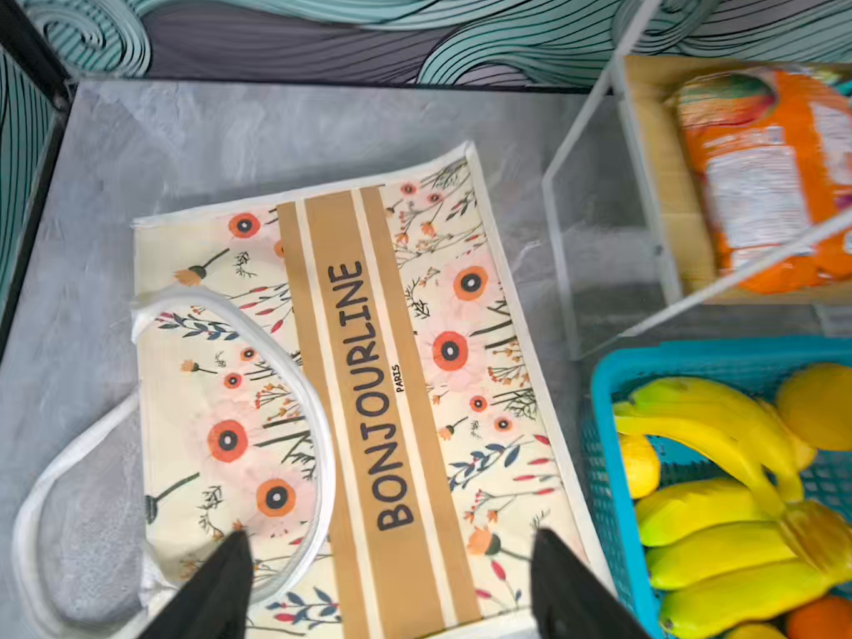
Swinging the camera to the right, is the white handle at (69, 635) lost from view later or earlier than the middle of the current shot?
earlier

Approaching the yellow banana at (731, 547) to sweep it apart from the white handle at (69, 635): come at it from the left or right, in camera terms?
left

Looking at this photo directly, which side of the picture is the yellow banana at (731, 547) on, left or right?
right

